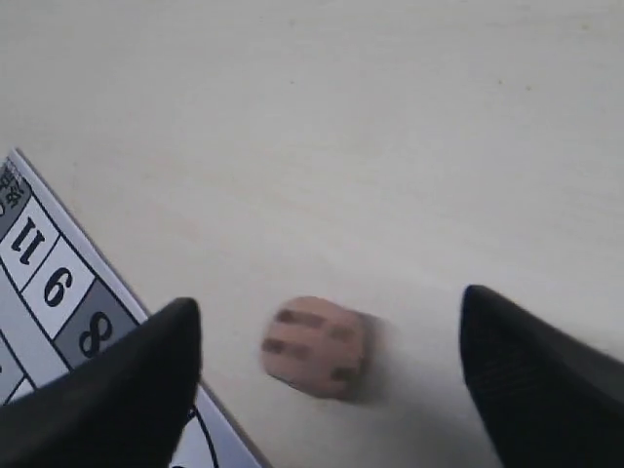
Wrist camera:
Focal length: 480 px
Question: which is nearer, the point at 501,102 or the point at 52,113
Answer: The point at 501,102.

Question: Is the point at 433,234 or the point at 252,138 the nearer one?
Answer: The point at 433,234.

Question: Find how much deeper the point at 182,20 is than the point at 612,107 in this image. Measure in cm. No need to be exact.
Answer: ~12 centimetres.

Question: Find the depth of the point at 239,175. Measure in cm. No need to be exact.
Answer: ~25 centimetres.

